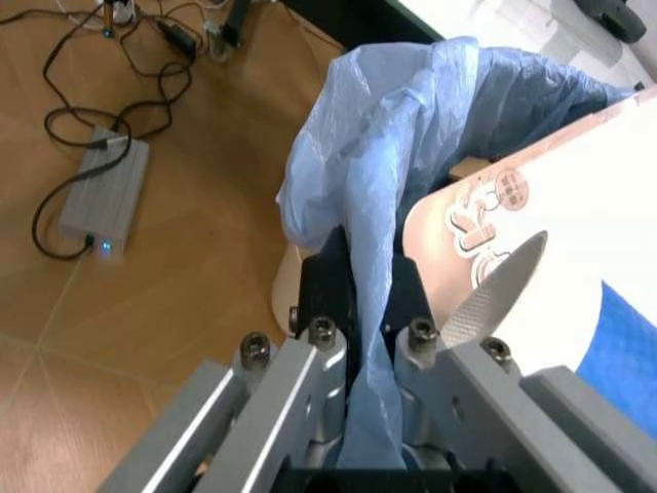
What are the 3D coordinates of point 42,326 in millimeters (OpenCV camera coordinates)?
(-596, 123, 686)

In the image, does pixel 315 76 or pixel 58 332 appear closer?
pixel 58 332

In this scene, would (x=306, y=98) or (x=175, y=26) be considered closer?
(x=175, y=26)

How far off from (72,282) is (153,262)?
0.170 m

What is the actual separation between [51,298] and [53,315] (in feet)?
0.105

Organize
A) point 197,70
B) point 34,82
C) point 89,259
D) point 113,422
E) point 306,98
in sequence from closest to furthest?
point 113,422 < point 89,259 < point 34,82 < point 197,70 < point 306,98

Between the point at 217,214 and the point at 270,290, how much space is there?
0.771ft

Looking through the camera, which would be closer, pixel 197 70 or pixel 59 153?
pixel 59 153

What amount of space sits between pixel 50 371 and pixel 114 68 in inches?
27.97

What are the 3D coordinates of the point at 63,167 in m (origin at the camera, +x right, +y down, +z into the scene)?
(-0.668, -0.151, 0.830)

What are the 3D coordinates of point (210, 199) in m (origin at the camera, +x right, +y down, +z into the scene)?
(-0.349, -0.108, 0.998)

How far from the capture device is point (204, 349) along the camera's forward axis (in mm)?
814

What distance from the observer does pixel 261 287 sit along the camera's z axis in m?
0.957

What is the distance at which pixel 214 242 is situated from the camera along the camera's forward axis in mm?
945

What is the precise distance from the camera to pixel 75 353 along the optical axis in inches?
27.32

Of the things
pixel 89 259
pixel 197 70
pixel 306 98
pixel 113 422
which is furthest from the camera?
pixel 306 98

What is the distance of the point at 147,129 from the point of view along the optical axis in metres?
0.990

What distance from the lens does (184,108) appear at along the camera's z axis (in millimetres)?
1089

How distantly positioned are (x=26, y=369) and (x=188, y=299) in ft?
1.056

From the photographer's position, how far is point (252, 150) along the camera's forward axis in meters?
1.153

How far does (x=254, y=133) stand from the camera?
1.192 metres

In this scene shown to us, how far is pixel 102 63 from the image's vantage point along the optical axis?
100.8 cm

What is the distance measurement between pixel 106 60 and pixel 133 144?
29.9 cm
